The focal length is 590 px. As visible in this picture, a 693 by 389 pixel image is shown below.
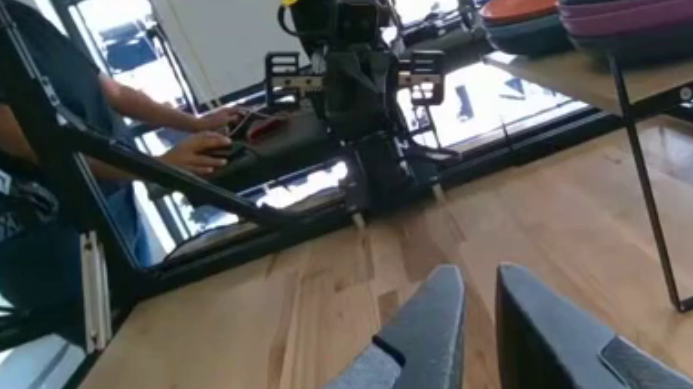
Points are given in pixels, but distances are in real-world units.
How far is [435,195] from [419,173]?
0.036 metres

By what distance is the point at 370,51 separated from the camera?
0.588 m

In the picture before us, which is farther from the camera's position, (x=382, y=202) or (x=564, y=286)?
(x=382, y=202)

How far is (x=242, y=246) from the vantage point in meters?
0.803

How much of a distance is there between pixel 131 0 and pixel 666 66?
3189 mm

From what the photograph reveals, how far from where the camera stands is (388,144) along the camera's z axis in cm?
75.0

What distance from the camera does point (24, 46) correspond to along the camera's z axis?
0.712 metres

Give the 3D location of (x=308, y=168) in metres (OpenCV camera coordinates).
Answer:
(-0.067, -0.050, 1.126)

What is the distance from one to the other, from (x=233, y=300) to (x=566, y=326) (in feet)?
2.091

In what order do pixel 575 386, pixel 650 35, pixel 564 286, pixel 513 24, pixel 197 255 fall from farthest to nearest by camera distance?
pixel 197 255 > pixel 513 24 > pixel 564 286 > pixel 650 35 > pixel 575 386

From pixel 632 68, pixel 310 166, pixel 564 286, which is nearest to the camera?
pixel 632 68

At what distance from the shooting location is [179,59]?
2832 mm

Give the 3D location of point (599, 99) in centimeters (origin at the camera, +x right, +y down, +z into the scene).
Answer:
(17.0, -6.4, 37.7)

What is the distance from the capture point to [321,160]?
1116 millimetres

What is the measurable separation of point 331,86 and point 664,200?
13.14 inches

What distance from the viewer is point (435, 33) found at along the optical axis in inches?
45.45

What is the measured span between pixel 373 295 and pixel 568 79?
0.875 feet

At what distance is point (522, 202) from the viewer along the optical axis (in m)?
0.634

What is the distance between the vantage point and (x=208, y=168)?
1.143 metres

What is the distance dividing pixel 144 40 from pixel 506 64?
2.923 m

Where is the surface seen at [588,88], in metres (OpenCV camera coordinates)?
(0.171, -0.075, 0.398)

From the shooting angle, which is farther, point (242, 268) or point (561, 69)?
point (242, 268)

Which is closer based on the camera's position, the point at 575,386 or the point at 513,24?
the point at 575,386
